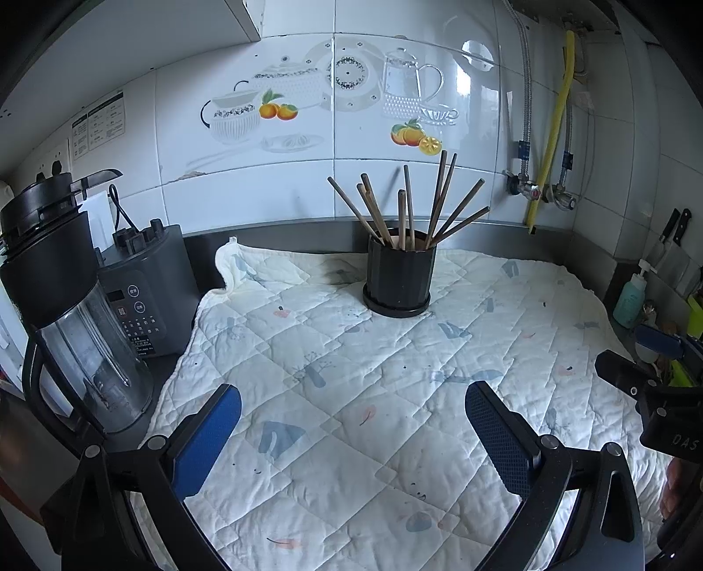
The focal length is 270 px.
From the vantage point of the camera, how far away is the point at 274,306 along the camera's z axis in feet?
1.417

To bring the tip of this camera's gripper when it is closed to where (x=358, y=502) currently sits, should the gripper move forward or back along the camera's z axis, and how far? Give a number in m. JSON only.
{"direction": "forward", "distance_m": 0.059}

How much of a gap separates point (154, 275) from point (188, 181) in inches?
8.74

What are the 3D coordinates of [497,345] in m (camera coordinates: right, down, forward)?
(0.216, 0.060, 0.358)

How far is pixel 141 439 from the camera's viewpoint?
0.221 m

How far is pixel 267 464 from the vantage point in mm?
217

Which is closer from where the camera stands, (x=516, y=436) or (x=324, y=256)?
(x=516, y=436)

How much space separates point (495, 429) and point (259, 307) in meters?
0.406

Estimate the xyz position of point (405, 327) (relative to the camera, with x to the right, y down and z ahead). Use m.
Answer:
(0.079, 0.034, 0.394)

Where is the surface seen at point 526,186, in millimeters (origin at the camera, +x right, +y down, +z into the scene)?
(350, -238, 424)

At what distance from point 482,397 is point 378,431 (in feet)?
0.609

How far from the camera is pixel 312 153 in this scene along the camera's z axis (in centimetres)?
40.7

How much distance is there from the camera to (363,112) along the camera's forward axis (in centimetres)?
37.7

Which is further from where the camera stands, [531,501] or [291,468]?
[291,468]

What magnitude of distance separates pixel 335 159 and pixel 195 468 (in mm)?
469

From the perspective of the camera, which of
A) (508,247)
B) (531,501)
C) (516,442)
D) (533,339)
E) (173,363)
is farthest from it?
(508,247)

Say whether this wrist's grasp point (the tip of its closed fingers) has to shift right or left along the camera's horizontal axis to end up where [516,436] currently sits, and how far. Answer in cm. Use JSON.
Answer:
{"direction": "right", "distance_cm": 5.3}

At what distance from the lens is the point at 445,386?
0.301 meters

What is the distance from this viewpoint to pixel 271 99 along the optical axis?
339 millimetres

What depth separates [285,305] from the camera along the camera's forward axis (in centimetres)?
43.8

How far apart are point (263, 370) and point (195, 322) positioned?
173mm

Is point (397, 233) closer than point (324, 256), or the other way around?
point (397, 233)

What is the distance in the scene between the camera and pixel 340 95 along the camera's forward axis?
35.4 centimetres

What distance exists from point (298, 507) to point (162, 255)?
337 mm

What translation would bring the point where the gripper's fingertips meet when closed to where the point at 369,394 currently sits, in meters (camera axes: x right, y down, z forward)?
(0.020, 0.066, 0.163)

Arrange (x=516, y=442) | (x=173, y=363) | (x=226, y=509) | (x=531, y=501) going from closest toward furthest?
(x=531, y=501), (x=516, y=442), (x=226, y=509), (x=173, y=363)

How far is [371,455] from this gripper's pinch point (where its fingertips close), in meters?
0.149
